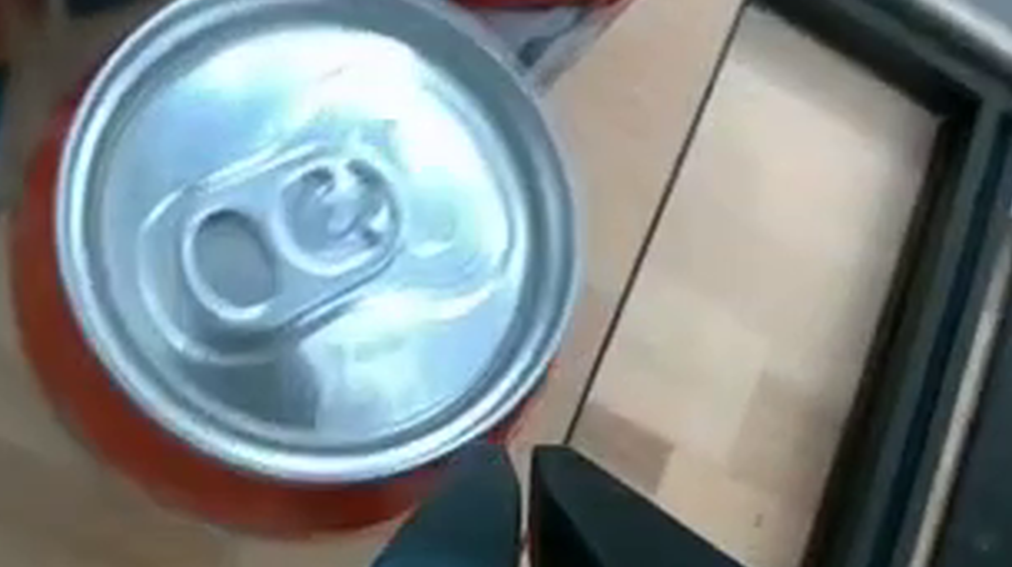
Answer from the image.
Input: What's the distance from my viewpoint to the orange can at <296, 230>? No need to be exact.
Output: 4 inches
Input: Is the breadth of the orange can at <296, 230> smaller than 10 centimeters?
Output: yes
